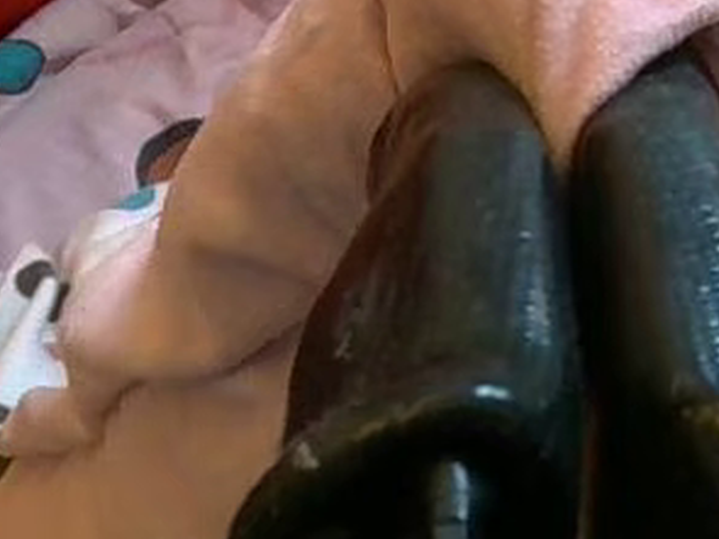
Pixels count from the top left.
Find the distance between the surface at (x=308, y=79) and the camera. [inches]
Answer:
4.2 in
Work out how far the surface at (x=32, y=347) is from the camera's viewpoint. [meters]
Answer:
0.368 m
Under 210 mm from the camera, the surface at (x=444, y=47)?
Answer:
Yes
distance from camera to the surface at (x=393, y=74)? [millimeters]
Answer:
97 mm
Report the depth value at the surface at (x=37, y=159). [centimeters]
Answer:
50.8 cm
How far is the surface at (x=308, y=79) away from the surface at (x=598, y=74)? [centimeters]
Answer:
4.3 cm
